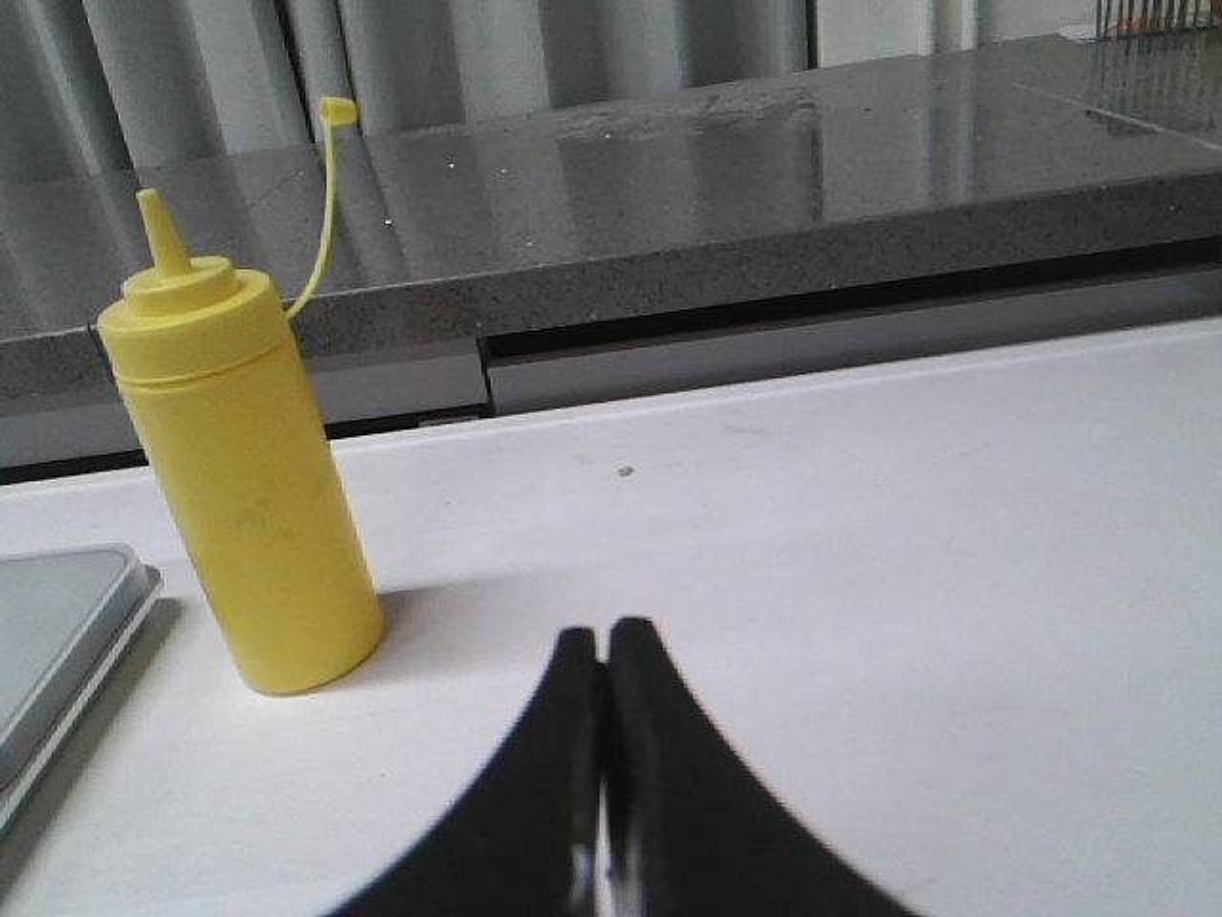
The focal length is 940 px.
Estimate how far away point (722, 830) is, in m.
0.07
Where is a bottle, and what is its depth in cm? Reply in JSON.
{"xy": [197, 335], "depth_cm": 31.0}
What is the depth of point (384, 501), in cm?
52.6
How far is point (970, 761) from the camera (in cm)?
31.3
